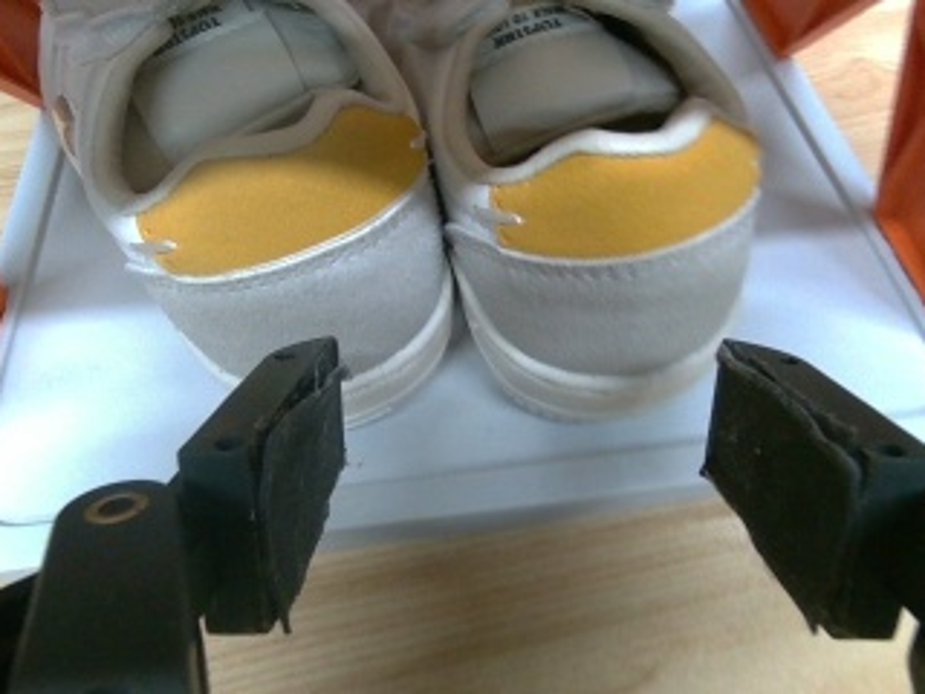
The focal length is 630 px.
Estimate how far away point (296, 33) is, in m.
0.120
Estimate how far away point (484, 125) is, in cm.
11.8
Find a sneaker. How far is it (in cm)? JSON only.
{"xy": [232, 108], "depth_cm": 11.7}
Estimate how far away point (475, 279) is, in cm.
12.1
